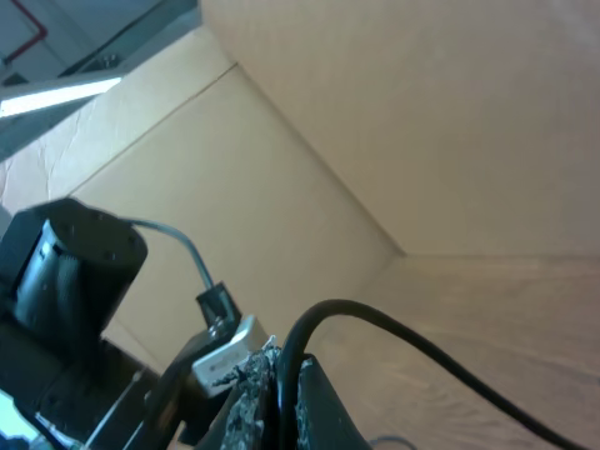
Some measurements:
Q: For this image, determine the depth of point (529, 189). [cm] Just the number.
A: 52.0
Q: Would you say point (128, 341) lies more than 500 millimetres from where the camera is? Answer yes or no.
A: Yes.
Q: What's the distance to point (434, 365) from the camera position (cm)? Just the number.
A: 60.3
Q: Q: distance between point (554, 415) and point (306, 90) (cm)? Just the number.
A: 64.8
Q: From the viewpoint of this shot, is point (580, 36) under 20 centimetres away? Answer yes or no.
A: No.
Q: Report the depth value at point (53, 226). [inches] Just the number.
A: 8.3
